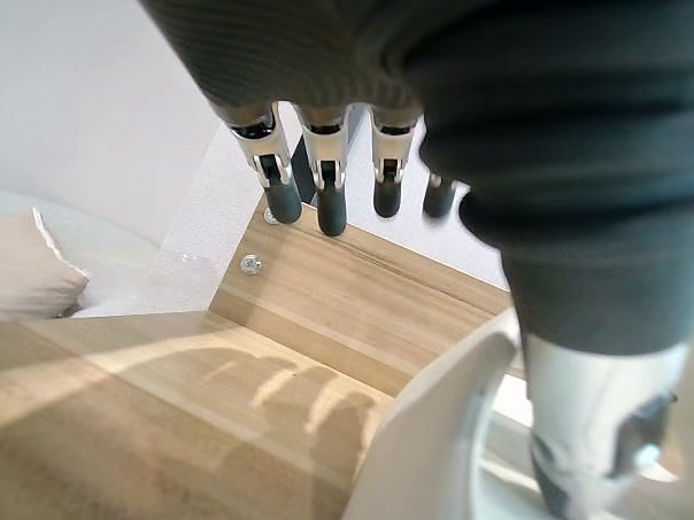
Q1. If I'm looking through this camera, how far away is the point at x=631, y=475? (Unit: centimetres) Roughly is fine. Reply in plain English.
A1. By my estimate, the point at x=631, y=475 is 7 cm from the camera.

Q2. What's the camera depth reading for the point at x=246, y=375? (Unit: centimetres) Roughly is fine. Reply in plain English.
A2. The distance between the lens and the point at x=246, y=375 is 10 cm.

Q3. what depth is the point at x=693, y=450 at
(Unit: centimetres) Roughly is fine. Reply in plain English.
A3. The point at x=693, y=450 is at a depth of 11 cm.

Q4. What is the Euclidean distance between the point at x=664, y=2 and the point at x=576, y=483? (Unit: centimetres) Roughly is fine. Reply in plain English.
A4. The distance of the point at x=664, y=2 from the point at x=576, y=483 is about 8 cm.

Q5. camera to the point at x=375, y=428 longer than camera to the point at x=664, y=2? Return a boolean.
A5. true

